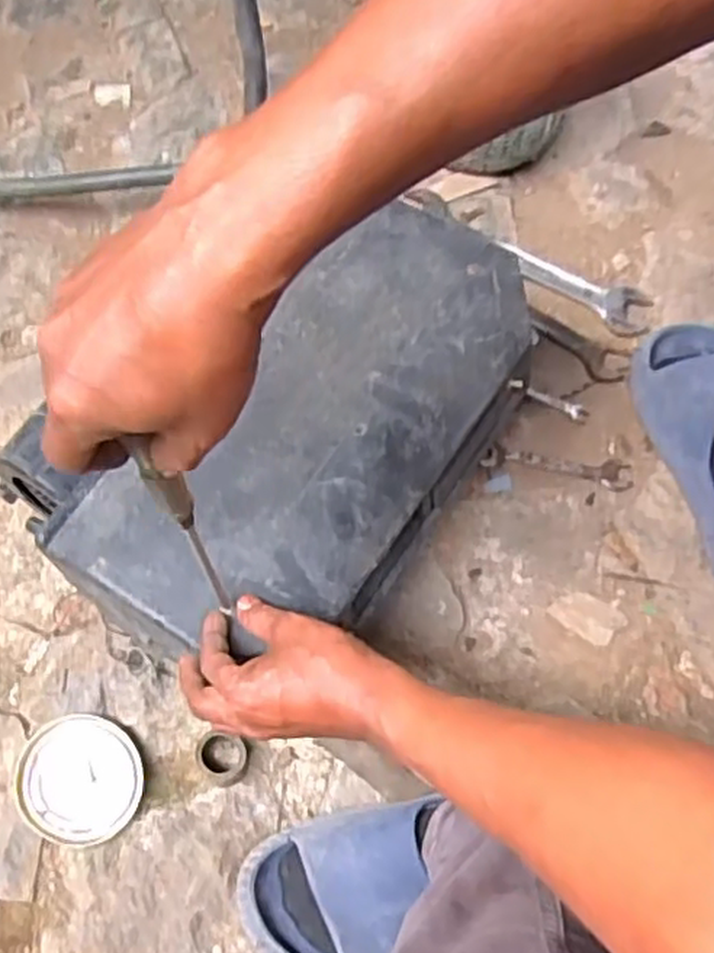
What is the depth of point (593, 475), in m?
0.791
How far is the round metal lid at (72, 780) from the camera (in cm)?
71.3
